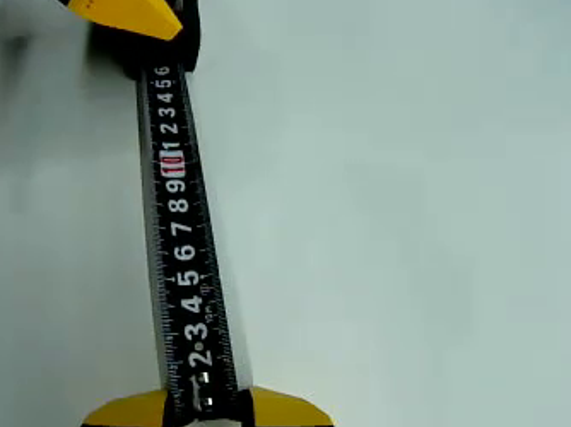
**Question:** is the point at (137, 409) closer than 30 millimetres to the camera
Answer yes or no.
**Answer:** no

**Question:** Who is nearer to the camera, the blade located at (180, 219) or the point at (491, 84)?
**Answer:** the blade located at (180, 219)

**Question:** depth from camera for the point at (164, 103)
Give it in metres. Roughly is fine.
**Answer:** about 0.15 metres

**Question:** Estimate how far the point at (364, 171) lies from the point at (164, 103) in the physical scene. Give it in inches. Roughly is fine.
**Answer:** about 4 inches

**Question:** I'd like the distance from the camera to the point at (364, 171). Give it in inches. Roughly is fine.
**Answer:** about 7 inches

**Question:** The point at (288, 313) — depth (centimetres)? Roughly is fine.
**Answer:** about 14 centimetres

